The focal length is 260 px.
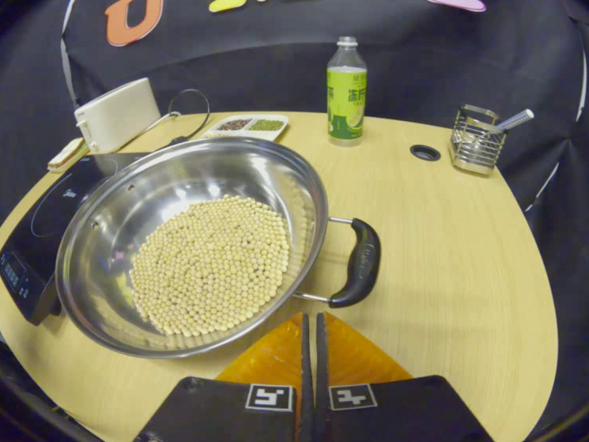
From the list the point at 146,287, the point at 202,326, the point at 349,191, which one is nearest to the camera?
the point at 202,326

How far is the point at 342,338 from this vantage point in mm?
114

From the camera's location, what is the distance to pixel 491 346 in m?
0.145

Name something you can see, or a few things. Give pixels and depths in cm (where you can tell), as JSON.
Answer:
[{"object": "white toaster", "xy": [117, 113], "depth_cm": 45.4}, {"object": "divided dish", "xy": [247, 125], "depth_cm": 48.1}, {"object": "steel pot", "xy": [117, 212], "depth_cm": 25.5}, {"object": "black induction cooktop", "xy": [38, 220]}, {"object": "wire holder", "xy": [475, 139]}, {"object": "wooden table", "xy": [449, 259], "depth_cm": 22.4}]

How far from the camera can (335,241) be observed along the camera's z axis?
0.853 ft

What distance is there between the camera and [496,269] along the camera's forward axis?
0.664 ft

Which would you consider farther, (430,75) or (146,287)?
(430,75)

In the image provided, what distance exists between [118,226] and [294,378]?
27.9 centimetres

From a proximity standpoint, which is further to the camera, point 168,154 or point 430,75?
point 430,75

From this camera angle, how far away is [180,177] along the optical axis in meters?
0.291

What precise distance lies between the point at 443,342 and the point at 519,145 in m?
0.725

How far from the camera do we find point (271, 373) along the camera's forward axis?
0.086 meters

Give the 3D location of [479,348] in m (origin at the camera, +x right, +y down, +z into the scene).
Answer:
(0.157, 0.126, 0.148)

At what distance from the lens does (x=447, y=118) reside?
1.813ft

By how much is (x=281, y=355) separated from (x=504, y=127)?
1.361 feet

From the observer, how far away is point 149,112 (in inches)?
22.60

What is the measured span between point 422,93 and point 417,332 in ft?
2.131

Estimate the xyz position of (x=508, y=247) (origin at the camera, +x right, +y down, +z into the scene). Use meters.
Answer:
(0.252, 0.036, 0.219)
